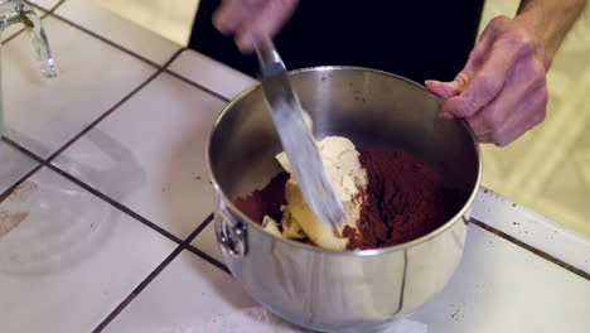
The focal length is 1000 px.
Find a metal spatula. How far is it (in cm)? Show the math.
Position in the image: (298, 138)
Endpoints: (261, 44), (333, 225)
Size in pixels = sqrt((333 - 261)^2 + (225 - 44)^2) = 195 px
Physical size: about 15.0 cm
Distance from the camera = focal length * physical size / size in pixels = 1000 * 15.0 / 195 = 76.9 cm
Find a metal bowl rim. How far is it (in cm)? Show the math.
Position in the image: (323, 250)
Endpoints: (207, 141), (474, 199)
Size in pixels = sqrt((474 - 207)^2 + (199 - 141)^2) = 273 px
Physical size: about 20.5 cm
Distance from the camera = focal length * physical size / size in pixels = 1000 * 20.5 / 273 = 75.1 cm
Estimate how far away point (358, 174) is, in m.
0.868
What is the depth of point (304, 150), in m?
0.769
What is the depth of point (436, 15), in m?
1.059
